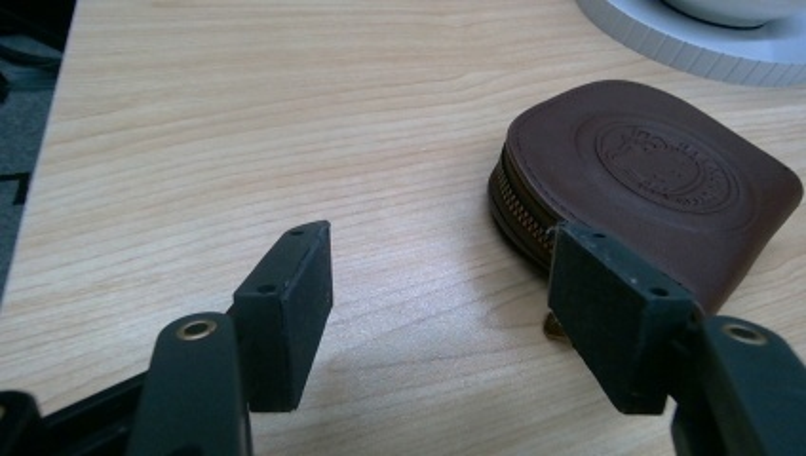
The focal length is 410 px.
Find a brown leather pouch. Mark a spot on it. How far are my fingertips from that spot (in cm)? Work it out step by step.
Where the fingertips would meet: pixel (438, 255), depth: about 11.4 cm
Brown leather pouch: pixel (622, 164), depth: about 13.9 cm
Forward = object depth - fingertip depth = 13.9 - 11.4 = 2.5 cm
Right of the fingertips: about 6.5 cm
Down from the fingertips: about -2.9 cm
Straight-line distance = sqrt(forward^2 + right^2 + down^2) = sqrt(2.5^2 + 6.5^2 + (-2.9)^2) = 7.5 cm
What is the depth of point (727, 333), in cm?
6.2
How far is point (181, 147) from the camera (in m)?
0.166
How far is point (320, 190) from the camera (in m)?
0.159
